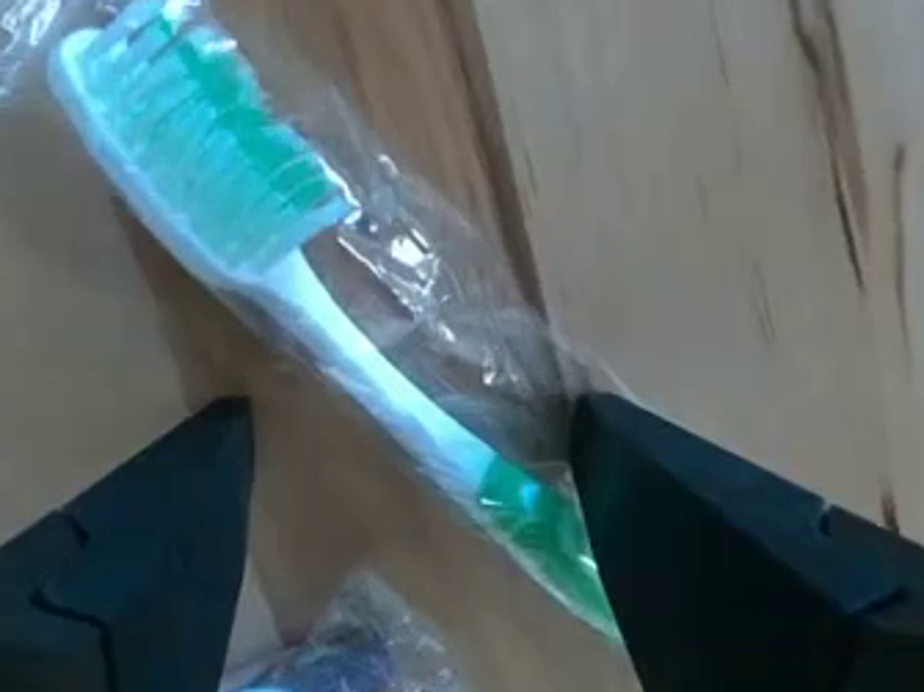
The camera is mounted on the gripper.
The separation between the fingertips and the green-bristled toothbrush at pixel (230, 188) measures 4.3 cm.
